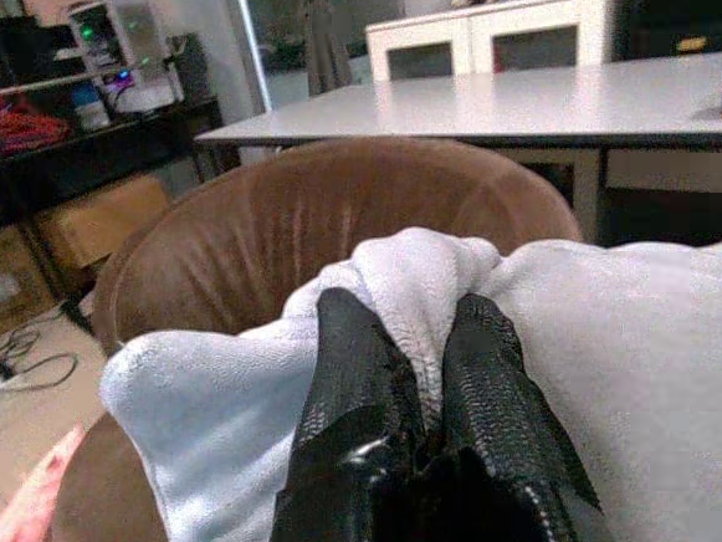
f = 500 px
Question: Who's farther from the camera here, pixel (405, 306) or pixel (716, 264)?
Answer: Farther: pixel (716, 264)

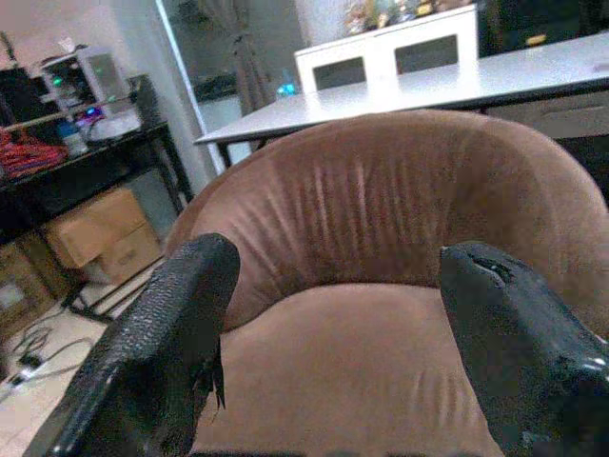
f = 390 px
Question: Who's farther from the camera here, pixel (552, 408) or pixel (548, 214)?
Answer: Farther: pixel (548, 214)

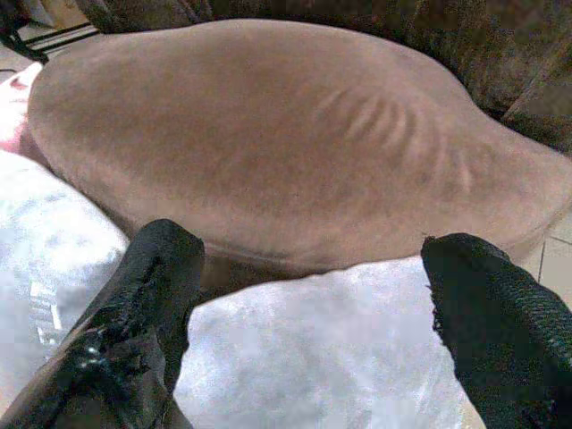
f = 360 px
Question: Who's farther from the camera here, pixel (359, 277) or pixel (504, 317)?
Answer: Farther: pixel (359, 277)

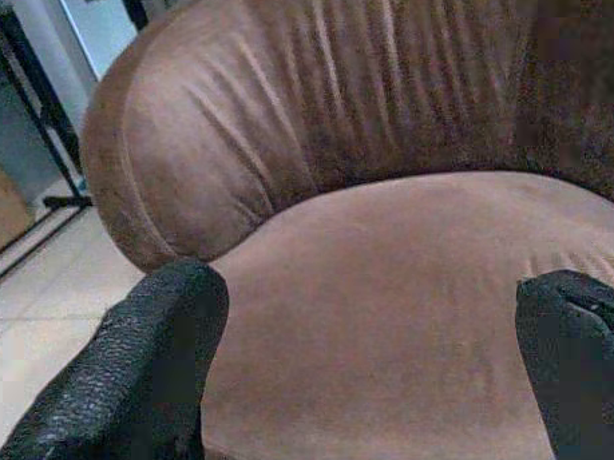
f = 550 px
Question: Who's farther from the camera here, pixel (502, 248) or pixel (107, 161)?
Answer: Farther: pixel (107, 161)

